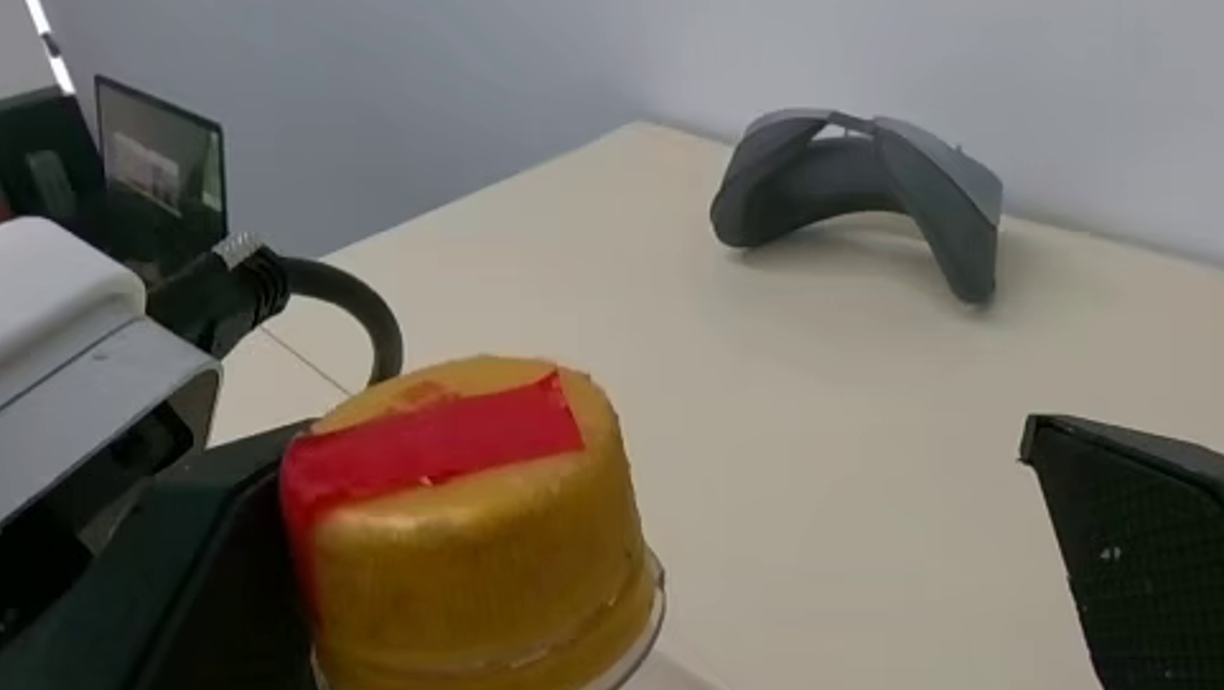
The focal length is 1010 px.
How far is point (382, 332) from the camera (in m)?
0.194
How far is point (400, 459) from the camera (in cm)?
7.6
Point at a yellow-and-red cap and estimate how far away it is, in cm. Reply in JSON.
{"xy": [469, 535], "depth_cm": 7.0}
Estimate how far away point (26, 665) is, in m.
0.061
